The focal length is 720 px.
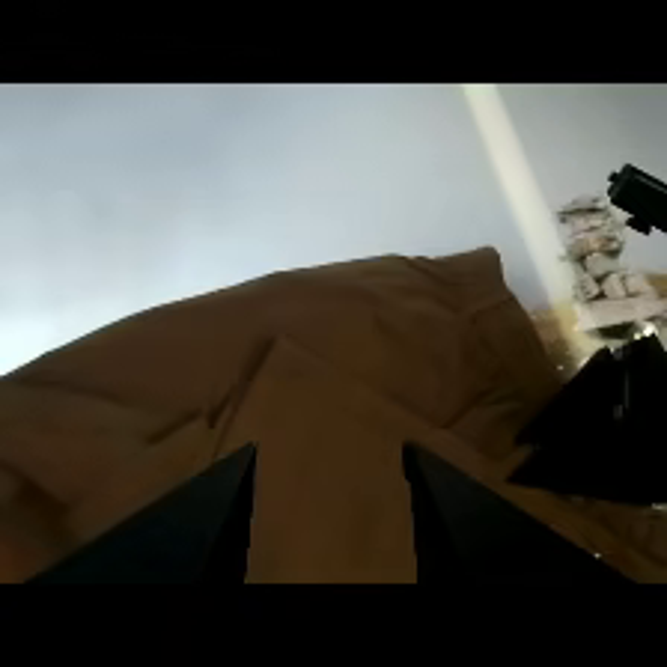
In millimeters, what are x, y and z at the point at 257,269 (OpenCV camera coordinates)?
(-37, -53, 499)

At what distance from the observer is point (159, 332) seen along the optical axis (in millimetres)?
422

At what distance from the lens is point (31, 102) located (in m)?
0.479

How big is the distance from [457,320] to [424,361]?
4.9 cm

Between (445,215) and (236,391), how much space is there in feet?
0.800

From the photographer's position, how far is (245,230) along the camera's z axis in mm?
505

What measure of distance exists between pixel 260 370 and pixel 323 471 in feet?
0.230

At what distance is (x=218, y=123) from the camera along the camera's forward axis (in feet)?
1.709

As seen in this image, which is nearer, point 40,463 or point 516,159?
point 40,463

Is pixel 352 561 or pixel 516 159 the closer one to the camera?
pixel 352 561

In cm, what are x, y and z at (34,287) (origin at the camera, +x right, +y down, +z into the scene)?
(-17.3, -3.6, 44.8)

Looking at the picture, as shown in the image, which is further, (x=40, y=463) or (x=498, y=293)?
(x=498, y=293)

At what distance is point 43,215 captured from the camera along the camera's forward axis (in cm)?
46.2

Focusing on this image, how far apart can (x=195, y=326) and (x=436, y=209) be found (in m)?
0.232

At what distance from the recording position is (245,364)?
0.427 metres

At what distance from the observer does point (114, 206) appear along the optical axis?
479mm

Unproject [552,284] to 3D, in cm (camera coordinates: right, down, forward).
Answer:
(19.4, -4.9, 57.5)

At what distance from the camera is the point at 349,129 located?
55.6 centimetres

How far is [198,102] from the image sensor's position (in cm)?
52.0

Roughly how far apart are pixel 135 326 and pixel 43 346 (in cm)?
6.5

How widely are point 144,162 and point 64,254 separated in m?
0.088
